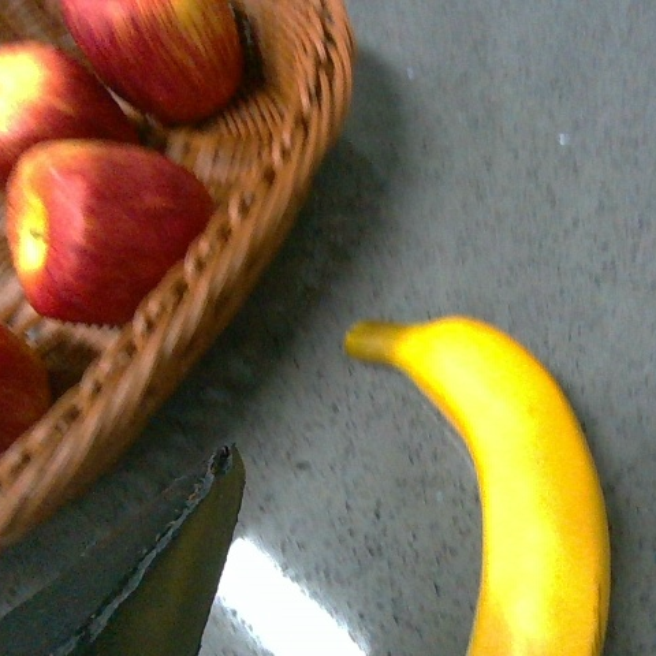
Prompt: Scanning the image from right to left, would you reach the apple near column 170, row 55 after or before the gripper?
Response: After.

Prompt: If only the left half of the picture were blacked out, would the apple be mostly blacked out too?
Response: Yes.

